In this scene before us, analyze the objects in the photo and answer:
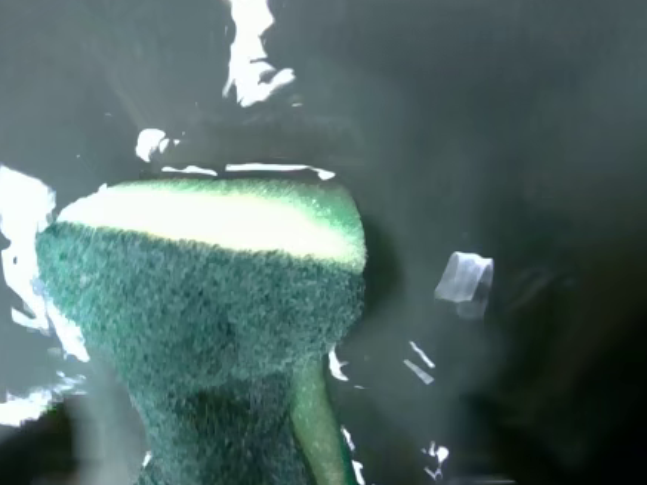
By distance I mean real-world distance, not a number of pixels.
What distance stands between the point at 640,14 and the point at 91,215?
3.84 inches

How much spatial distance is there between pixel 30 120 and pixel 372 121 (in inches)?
2.90

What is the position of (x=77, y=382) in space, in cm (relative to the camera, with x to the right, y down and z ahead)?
(-6.5, 3.7, 12.0)

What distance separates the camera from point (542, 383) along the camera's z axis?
0.10 metres

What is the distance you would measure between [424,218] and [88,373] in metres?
0.09

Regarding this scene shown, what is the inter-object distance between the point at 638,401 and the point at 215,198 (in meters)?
0.09

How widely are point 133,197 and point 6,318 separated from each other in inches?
2.42

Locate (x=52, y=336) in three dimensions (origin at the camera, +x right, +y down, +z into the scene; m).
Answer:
(-0.070, 0.024, 0.117)

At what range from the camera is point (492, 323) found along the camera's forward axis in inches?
3.91

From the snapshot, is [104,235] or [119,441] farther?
[119,441]

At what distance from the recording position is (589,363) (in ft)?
0.33

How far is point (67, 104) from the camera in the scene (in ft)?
0.32

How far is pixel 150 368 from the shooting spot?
0.08 metres

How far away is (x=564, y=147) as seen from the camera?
0.291 feet

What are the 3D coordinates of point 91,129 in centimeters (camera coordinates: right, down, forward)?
(-5.0, -2.4, 9.8)

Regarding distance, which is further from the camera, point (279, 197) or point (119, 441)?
point (119, 441)

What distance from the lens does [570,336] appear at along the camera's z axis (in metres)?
0.10

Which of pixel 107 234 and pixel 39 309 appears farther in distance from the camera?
pixel 39 309

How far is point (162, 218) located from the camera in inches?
3.29

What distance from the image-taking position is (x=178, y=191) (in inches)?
3.59

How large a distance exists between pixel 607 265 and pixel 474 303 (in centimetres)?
2.4
